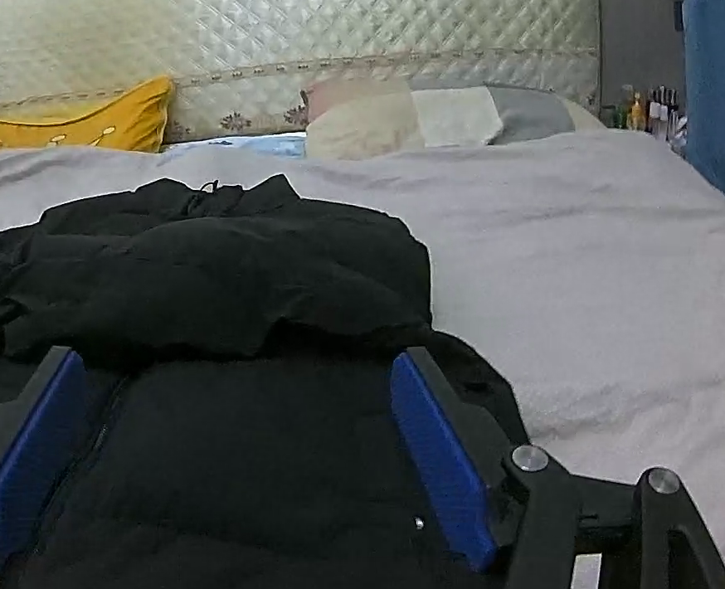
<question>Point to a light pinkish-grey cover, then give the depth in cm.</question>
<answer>x=616, y=271, 53.6 centimeters</answer>
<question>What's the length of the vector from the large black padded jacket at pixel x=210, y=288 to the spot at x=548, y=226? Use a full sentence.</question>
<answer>A straight line from the large black padded jacket at pixel x=210, y=288 to the spot at x=548, y=226 would be 44.6 centimeters long.</answer>
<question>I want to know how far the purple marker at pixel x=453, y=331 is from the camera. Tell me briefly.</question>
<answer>I can't spot any purple marker.</answer>
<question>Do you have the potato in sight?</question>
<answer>no</answer>
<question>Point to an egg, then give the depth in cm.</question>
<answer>There isn't an egg in this view.</answer>
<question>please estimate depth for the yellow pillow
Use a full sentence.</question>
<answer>The z-distance from the camera to the yellow pillow is 103.4 centimeters.</answer>
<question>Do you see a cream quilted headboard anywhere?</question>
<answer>yes</answer>
